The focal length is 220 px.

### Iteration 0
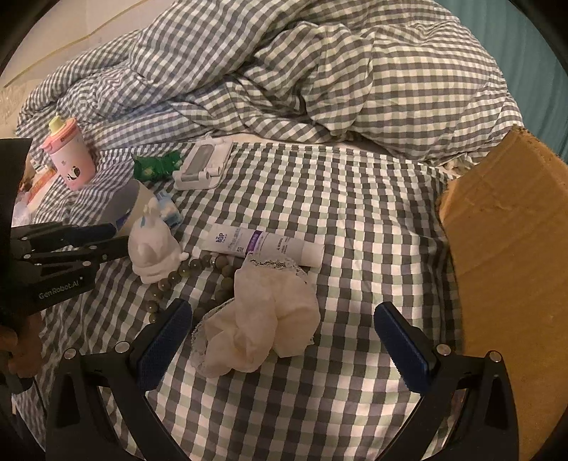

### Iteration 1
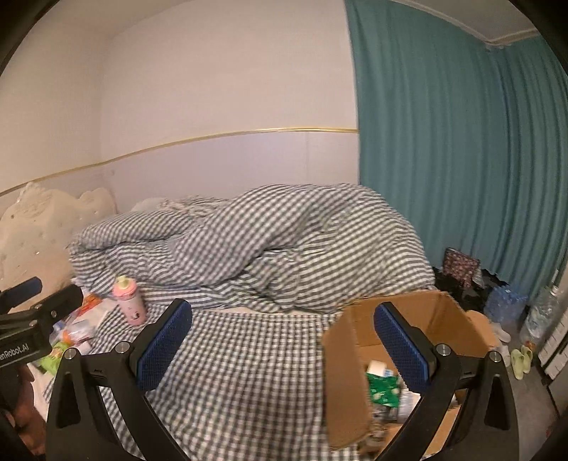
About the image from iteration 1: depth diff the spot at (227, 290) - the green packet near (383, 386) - 354 millimeters
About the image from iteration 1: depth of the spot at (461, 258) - 1446 millimeters
